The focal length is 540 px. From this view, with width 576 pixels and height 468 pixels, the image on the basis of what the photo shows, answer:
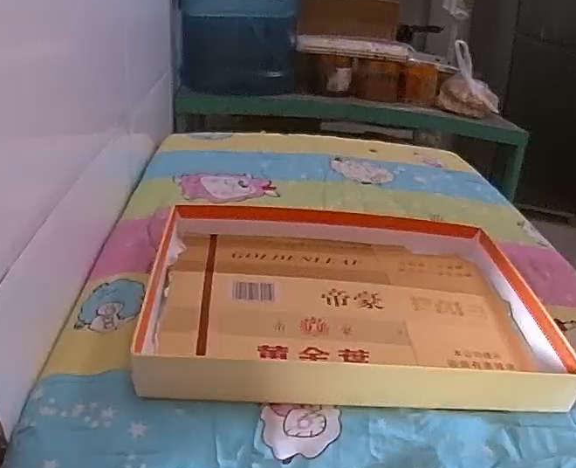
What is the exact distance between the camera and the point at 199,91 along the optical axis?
1.172 m

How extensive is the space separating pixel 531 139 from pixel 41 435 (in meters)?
2.295

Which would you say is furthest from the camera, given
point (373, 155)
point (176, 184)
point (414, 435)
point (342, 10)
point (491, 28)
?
point (491, 28)

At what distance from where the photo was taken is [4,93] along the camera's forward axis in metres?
0.278

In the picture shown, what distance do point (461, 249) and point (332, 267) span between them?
14.6 cm

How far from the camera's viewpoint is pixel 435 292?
0.447m

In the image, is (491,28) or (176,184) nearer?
(176,184)

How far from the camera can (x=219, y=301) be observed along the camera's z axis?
39.7 cm

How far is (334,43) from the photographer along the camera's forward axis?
1198mm

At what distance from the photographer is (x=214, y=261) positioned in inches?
17.96

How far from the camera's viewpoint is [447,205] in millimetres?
675

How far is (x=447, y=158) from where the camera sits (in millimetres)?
899

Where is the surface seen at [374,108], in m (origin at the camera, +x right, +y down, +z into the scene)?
(0.194, -0.285, 1.174)

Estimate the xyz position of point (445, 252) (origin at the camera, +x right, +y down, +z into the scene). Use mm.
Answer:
(156, 13, 524)

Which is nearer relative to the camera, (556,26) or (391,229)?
(391,229)

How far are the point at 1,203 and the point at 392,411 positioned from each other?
26.4 cm

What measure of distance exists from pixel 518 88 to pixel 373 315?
2003 millimetres

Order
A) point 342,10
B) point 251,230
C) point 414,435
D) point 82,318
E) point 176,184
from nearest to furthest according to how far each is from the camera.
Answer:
1. point 414,435
2. point 82,318
3. point 251,230
4. point 176,184
5. point 342,10

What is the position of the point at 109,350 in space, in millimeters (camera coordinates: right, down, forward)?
(-120, 76, 342)

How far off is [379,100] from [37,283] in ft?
3.435

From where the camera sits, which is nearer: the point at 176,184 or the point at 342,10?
the point at 176,184

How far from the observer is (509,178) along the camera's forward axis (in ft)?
4.145

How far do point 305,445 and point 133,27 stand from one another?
0.567 m
